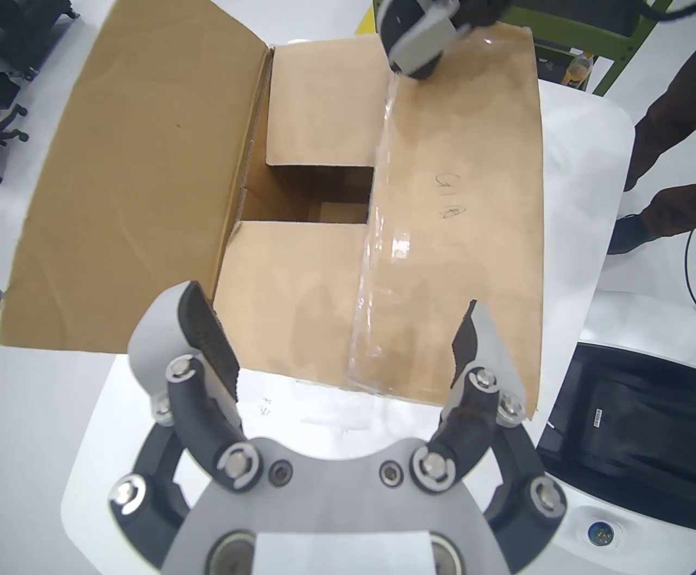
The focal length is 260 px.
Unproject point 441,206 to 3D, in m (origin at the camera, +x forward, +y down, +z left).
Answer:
(0.182, -0.059, -0.073)

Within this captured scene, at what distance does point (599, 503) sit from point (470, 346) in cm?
67.9

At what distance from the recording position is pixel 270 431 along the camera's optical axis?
0.346 m

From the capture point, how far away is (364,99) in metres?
0.226

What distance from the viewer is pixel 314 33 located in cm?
126.8

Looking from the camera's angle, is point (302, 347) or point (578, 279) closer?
point (302, 347)

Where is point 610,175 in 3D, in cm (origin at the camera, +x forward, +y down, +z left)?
(30.7, -14.8, -35.3)

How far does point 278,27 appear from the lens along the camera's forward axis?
133.2 centimetres

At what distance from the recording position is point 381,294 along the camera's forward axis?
0.592ft

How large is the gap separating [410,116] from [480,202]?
0.089 metres

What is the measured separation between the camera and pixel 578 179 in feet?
1.036

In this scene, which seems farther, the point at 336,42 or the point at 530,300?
the point at 336,42

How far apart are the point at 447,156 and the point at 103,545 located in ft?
2.346

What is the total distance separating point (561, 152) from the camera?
0.326 m

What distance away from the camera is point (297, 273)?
20.3cm

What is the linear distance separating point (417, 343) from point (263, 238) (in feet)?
0.476

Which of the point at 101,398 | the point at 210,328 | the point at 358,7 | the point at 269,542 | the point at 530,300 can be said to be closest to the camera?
the point at 269,542

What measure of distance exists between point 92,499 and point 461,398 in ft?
2.047

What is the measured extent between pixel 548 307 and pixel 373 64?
0.319m

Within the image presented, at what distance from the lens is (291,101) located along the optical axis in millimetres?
245

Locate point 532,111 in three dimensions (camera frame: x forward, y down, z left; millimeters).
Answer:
(179, -130, -142)

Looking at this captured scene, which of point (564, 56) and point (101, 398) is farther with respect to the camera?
point (564, 56)

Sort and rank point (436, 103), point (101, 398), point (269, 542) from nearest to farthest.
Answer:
point (269, 542), point (436, 103), point (101, 398)
